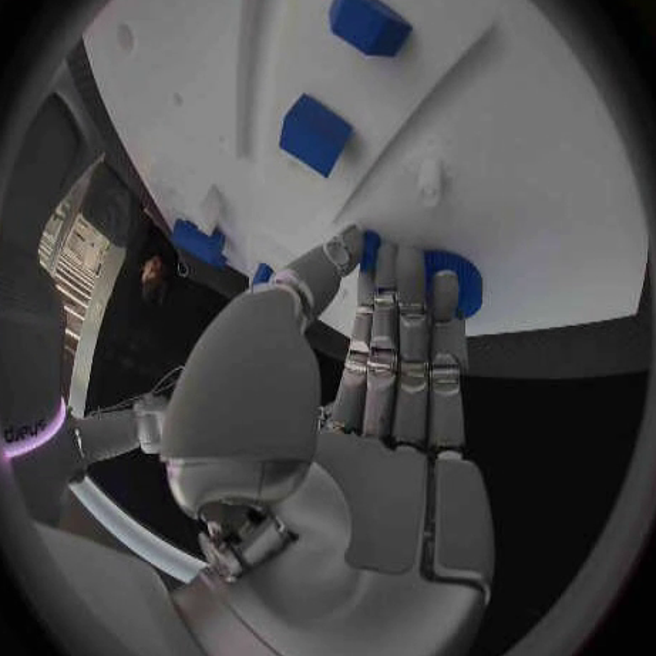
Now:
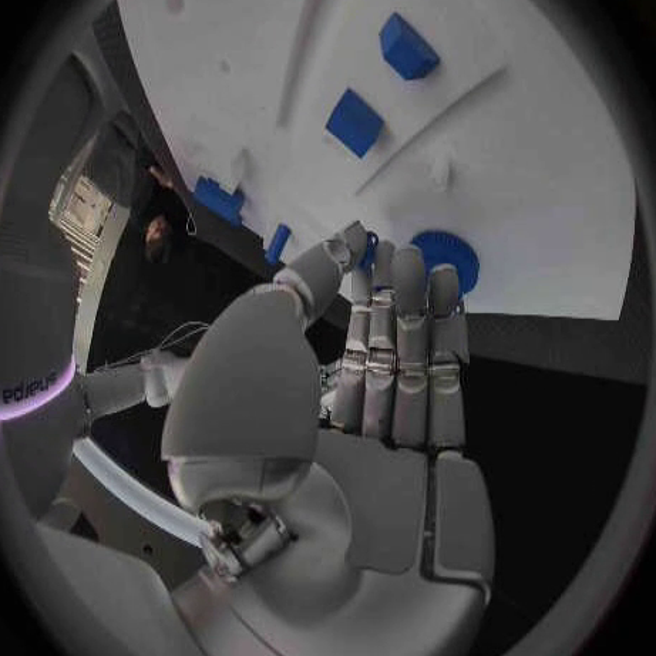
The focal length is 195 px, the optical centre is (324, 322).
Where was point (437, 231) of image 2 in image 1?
[434, 250]
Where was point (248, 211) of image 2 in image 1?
[230, 251]
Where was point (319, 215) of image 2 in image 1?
[299, 250]
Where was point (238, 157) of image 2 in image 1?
[208, 196]
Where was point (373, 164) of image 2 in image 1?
[347, 184]
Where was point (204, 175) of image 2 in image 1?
[181, 218]
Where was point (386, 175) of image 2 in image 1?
[365, 195]
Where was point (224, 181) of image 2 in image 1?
[201, 223]
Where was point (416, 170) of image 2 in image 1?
[399, 183]
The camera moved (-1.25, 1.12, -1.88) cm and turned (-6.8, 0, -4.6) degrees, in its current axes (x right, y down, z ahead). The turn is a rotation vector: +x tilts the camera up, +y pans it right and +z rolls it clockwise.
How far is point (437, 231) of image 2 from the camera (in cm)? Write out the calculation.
Same point in image 1: (434, 250)
Lens distortion: too large to triangulate
Depth ≈ 12.4 cm
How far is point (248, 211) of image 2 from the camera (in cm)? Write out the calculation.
Same point in image 1: (230, 251)
Lens distortion: too large to triangulate
Depth ≈ 24.6 cm
